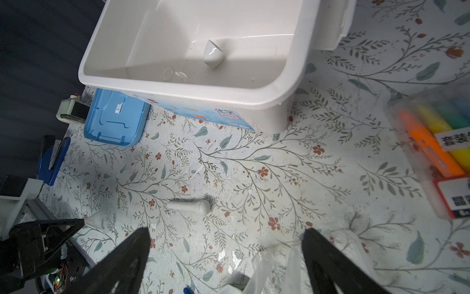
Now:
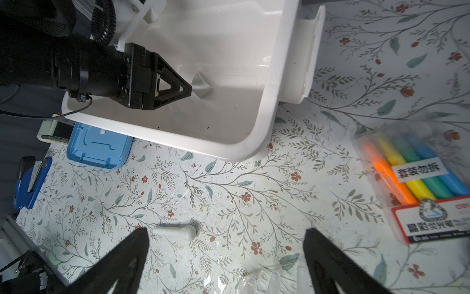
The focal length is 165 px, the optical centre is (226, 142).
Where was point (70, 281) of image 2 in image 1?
[88, 252]
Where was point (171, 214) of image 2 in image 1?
[185, 189]
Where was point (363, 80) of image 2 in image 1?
[399, 43]
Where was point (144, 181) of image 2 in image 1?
[158, 158]
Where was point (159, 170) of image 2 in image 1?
[173, 147]
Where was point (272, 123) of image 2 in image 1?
[305, 64]
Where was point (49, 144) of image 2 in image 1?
[67, 124]
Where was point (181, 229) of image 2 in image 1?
[195, 204]
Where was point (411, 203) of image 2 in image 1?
[457, 175]
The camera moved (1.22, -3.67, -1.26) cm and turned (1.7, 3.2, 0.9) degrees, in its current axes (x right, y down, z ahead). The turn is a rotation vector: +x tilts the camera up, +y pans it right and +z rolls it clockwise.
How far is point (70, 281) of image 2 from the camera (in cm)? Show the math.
Same point in image 1: (88, 252)
Lens distortion: small, but non-square pixels can throw off triangulation
Depth by eye ≈ 38.8 cm
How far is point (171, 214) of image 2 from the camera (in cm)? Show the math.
Same point in image 1: (185, 189)
Lens distortion: small, but non-square pixels can throw off triangulation
Depth by eye ≈ 33.8 cm
